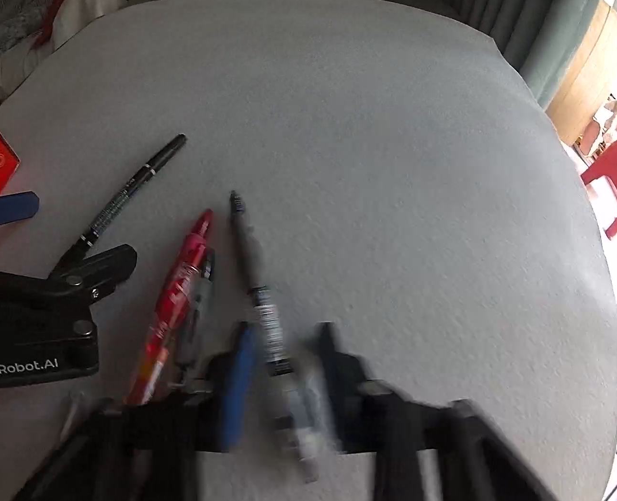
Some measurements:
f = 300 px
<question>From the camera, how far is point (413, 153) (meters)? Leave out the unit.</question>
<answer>0.182</answer>
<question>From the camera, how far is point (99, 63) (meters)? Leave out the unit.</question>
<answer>0.230</answer>
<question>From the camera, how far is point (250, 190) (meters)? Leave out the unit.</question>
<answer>0.158</answer>
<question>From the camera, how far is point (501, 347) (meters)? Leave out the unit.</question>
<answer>0.130</answer>
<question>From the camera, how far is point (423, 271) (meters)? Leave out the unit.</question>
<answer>0.145</answer>
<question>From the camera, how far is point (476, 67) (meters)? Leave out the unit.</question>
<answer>0.269</answer>
